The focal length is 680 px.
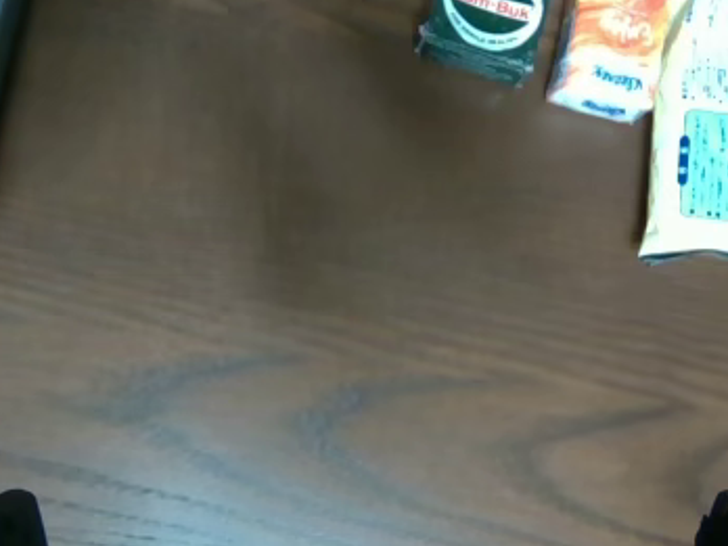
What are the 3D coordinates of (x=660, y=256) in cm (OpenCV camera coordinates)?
(16.2, -0.9, 37.0)

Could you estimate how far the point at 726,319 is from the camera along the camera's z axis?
1.245 feet

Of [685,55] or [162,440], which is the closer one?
[162,440]

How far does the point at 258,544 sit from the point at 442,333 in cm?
14.2

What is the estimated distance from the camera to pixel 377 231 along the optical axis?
0.365 m

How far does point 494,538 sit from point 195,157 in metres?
0.252

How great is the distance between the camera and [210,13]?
37.4 centimetres

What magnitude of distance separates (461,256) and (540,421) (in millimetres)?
98

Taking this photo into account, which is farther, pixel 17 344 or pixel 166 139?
pixel 166 139

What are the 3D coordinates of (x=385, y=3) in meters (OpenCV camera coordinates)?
(0.012, -0.152, 0.387)

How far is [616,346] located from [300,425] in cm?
17.6

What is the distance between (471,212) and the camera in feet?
1.222

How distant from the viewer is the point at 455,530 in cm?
34.5

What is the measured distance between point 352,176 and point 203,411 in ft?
0.475

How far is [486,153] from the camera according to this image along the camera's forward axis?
1.243ft

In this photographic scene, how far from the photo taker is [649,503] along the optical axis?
35.8 centimetres

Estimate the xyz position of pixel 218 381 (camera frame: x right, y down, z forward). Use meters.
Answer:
(-0.074, 0.055, 0.343)

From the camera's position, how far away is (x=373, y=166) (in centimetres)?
37.0

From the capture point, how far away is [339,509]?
34.0 cm

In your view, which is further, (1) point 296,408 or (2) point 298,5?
(2) point 298,5

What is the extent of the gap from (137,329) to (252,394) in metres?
0.067
